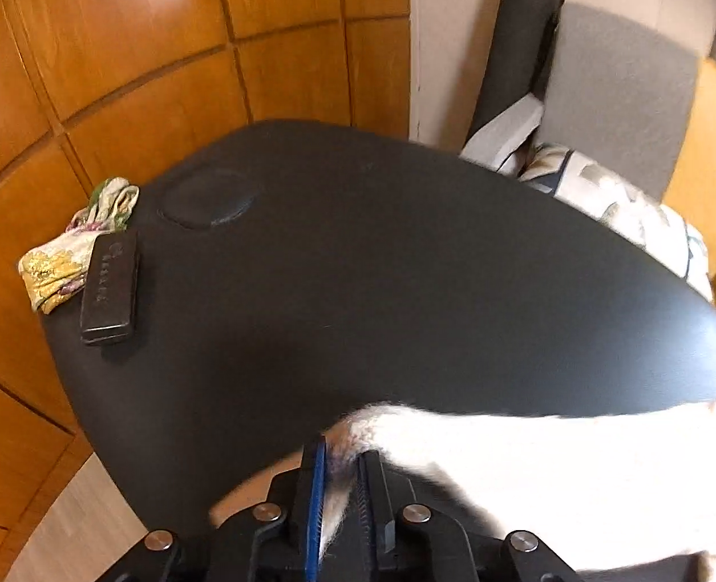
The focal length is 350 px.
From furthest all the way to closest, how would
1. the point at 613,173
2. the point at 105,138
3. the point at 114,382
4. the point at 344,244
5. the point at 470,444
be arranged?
the point at 613,173 → the point at 105,138 → the point at 344,244 → the point at 114,382 → the point at 470,444

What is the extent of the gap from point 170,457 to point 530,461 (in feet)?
0.816

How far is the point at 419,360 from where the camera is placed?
25.0cm

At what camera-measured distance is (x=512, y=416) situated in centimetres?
21.4

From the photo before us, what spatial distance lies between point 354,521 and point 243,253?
26.8 centimetres

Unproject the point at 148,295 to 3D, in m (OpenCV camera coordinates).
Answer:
(-0.212, -0.002, 0.309)

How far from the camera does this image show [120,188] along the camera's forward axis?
1.408 feet

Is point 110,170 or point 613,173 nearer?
point 110,170

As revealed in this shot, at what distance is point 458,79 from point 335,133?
0.817 meters

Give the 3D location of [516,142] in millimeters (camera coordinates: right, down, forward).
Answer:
(311, -303, 598)

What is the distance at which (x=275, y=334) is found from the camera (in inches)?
10.65

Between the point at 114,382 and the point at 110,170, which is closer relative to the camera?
the point at 114,382

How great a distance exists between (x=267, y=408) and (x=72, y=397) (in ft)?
0.659

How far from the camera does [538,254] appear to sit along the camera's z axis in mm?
327

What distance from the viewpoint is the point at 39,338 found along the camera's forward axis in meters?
0.475

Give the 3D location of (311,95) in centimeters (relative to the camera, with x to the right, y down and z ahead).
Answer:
(-11.2, -52.5, 81.6)

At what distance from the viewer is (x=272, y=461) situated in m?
0.201

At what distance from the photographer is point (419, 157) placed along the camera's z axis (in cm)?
46.4

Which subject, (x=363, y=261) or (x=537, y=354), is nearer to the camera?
(x=537, y=354)

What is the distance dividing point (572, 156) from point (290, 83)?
0.676m

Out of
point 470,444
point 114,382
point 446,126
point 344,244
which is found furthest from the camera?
point 446,126

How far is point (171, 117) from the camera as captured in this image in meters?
0.541

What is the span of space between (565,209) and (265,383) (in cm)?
40.8
